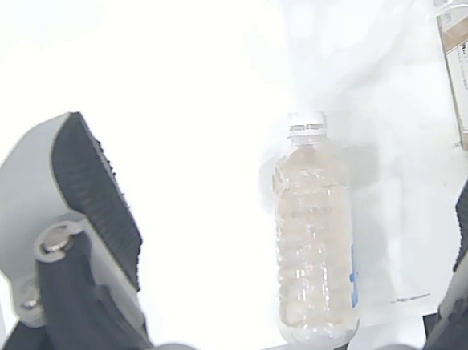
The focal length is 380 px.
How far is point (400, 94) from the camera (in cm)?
35.3
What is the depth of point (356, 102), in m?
0.350
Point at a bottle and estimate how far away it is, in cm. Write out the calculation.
Position in the image: (319, 311)
Endpoints: (309, 112), (320, 345)
Apparent size = sqrt((320 - 309)^2 + (345 - 112)^2) = 233 px
True size ≈ 17.5 cm
Distance from the camera = focal length * true size / apparent size = 380 * 17.5 / 233 = 28.5 cm
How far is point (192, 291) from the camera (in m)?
0.337
